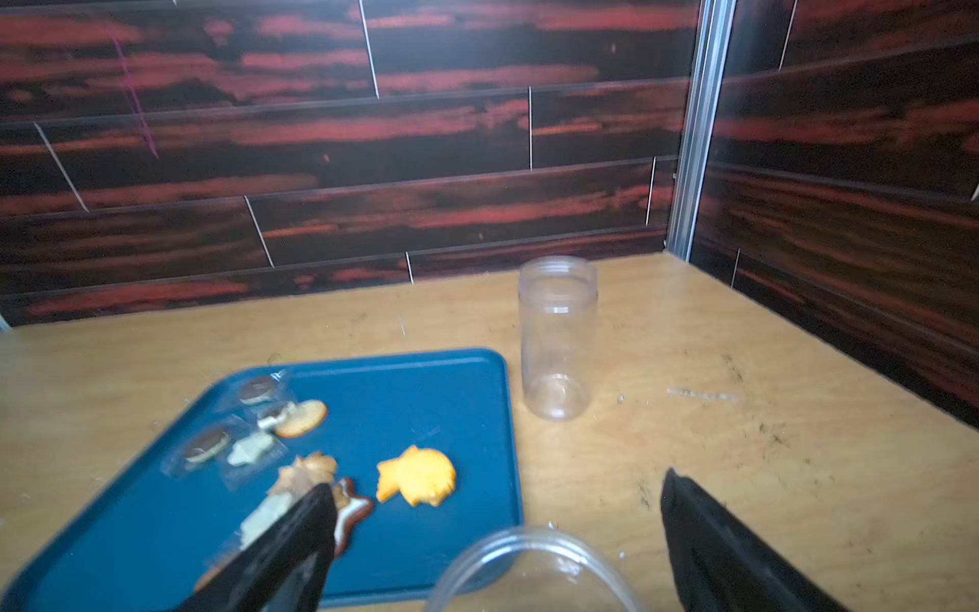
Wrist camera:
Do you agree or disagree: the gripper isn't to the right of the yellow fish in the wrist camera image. Disagree.
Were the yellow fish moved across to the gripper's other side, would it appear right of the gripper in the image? Yes.
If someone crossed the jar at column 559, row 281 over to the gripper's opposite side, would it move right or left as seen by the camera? Left.
